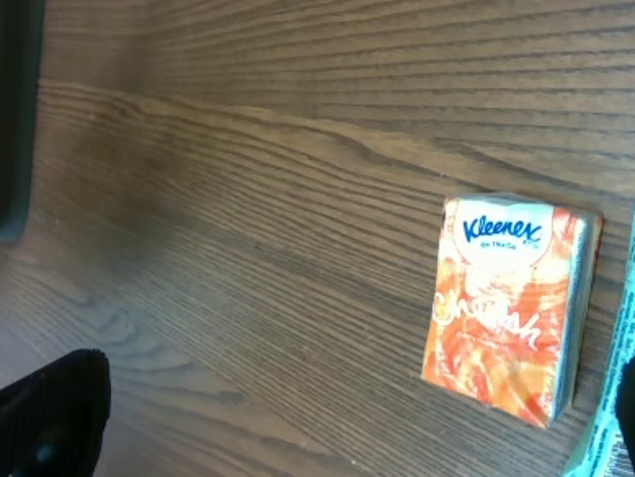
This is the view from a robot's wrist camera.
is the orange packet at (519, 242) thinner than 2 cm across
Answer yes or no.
no
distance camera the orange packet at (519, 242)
about 18.1 cm
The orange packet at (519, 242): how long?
about 7.4 cm
